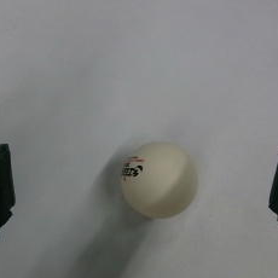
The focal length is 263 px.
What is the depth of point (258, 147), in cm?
17.3
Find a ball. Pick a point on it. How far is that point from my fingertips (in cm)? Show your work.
Where the fingertips would meet: pixel (139, 162), depth ≈ 11.4 cm
Ball: pixel (159, 180), depth ≈ 12.2 cm
Forward = object depth - fingertip depth = 12.2 - 11.4 = 0.8 cm
Right of the fingertips ≈ 1.0 cm
Down from the fingertips ≈ 0.9 cm
Straight-line distance = sqrt(forward^2 + right^2 + down^2) = sqrt(0.8^2 + 1.0^2 + 0.9^2) = 1.6 cm
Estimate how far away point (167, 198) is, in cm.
12.4
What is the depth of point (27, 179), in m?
0.151
